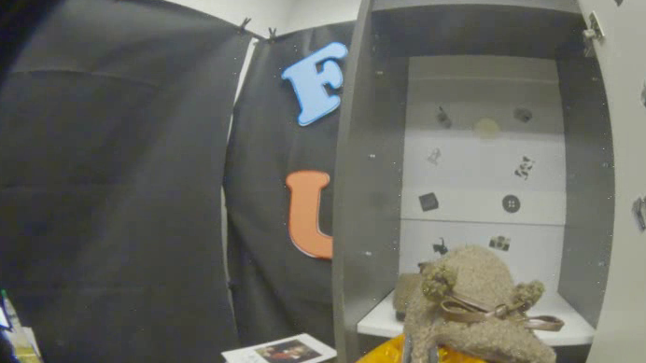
Could you estimate how far the open shoe cabinet at (368, 158) is from the camera?
=> Estimated at 461 mm.
Could you estimate how far point (236, 127) is from the camera?
=> Estimated at 1145 mm.
Could you estimate how far point (202, 156) is from the camera?
=> Estimated at 1045 mm.
Could you estimate how far point (568, 122) is from the camera?
=> Estimated at 445 mm.
Could you estimate how far point (177, 254) is from the camera?
=> Estimated at 927 mm.
